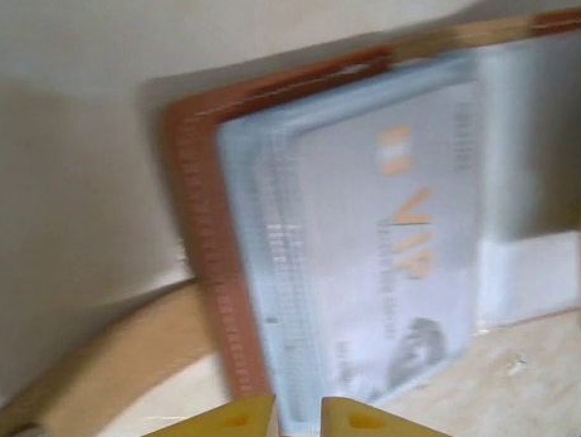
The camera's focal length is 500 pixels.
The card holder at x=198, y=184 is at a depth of 10.2 cm.
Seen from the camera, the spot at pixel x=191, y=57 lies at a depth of 9.8 cm.
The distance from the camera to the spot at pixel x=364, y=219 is 11.8 cm.
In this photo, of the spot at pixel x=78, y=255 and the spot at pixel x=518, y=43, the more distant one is the spot at pixel x=518, y=43.
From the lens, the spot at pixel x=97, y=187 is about 9.7 cm away.
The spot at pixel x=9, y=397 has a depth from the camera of 10.2 cm.
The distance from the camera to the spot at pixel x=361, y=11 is 11.4 cm.
